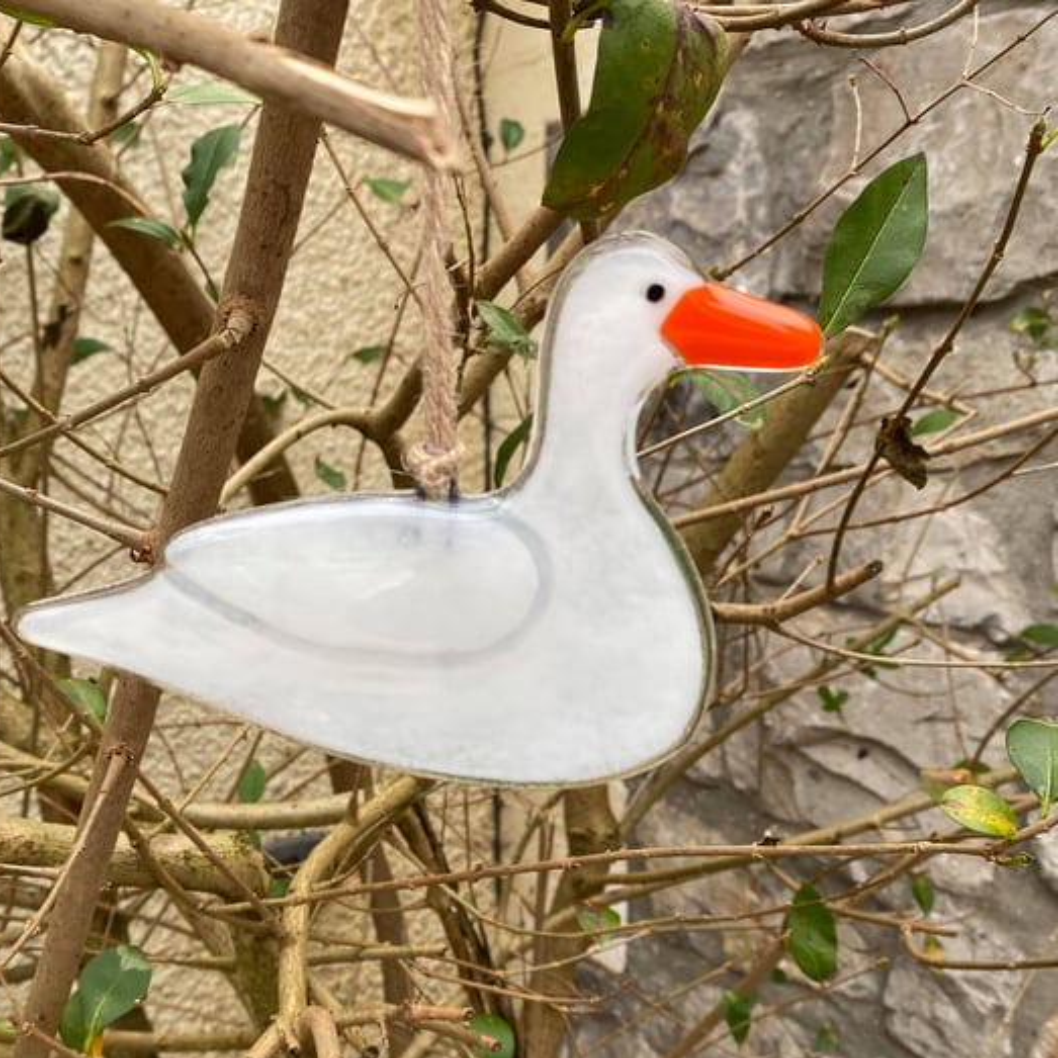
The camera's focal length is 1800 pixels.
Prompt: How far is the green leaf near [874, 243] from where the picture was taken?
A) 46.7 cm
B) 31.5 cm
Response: B)

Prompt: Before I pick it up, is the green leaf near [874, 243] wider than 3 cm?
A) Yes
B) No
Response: B)

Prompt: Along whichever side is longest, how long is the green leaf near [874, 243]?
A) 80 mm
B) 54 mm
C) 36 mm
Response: C)

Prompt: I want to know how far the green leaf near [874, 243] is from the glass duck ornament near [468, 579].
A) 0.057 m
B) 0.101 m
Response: B)

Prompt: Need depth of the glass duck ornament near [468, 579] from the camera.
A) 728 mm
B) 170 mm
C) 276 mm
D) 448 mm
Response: C)

